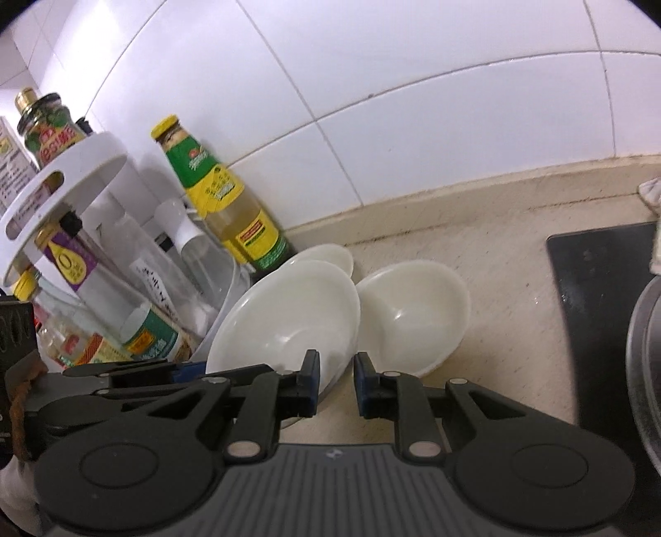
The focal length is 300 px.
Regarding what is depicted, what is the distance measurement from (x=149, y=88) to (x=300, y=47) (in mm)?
231

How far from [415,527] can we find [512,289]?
0.258m

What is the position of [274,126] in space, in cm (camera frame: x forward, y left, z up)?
(32.5, 7.0, 19.0)

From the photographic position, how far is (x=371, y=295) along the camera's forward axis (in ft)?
0.905

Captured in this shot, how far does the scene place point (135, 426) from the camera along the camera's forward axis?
0.056 metres

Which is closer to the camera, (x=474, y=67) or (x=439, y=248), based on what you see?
(x=474, y=67)

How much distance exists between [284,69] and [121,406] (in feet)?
1.090

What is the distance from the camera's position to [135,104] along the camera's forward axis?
32.4cm

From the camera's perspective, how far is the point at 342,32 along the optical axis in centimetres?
22.3

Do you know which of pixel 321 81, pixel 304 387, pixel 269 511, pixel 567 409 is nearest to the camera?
pixel 269 511

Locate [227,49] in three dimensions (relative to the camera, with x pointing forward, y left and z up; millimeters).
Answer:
(254, 119, 268)

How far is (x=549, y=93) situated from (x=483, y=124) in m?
0.085

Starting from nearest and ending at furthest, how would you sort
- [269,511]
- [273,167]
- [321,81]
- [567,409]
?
[269,511] → [567,409] → [321,81] → [273,167]

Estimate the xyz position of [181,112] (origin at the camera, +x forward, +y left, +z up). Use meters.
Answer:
(0.329, 0.205, 0.235)

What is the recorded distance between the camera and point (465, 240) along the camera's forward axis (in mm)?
315

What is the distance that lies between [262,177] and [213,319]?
0.643ft

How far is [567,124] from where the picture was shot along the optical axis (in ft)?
0.712

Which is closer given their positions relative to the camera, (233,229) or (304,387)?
(304,387)

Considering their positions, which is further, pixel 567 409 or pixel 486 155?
pixel 486 155

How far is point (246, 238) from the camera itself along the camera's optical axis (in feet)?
1.195

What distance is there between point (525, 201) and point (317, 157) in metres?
0.249

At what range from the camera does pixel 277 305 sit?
0.205 metres

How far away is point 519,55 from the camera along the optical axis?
0.615 ft
